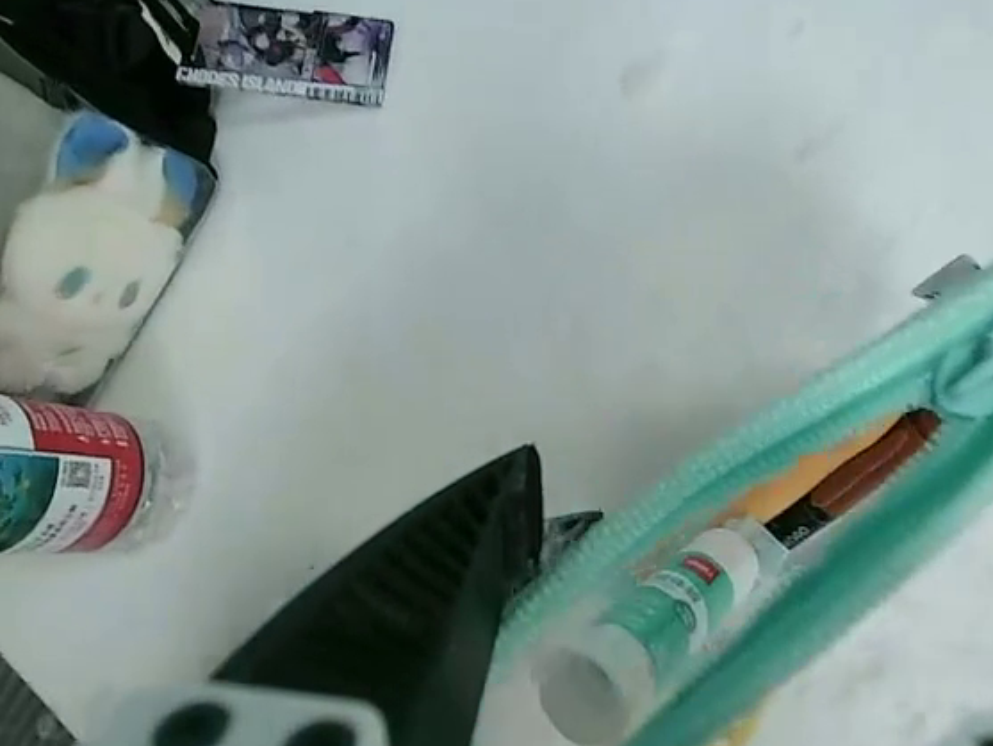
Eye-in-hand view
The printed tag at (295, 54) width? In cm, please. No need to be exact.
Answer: around 5 cm
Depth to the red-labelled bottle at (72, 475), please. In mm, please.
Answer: around 317 mm
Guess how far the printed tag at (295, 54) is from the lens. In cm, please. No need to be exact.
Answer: around 39 cm
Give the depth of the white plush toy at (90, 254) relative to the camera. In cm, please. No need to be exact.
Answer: around 36 cm
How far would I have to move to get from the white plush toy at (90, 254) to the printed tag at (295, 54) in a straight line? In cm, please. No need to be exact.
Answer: around 13 cm
